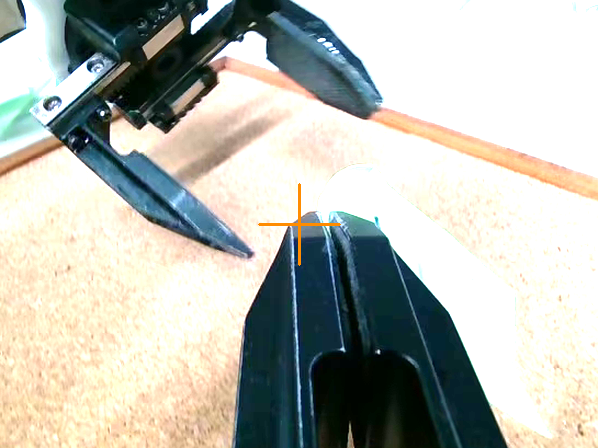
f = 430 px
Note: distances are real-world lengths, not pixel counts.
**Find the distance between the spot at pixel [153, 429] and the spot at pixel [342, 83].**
0.140 meters

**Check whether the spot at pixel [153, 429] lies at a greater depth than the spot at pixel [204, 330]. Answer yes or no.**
no

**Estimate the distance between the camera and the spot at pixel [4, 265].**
0.202 meters

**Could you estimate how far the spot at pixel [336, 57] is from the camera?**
0.156 meters

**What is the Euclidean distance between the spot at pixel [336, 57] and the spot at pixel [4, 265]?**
0.182 meters

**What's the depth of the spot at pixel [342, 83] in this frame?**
0.160 meters

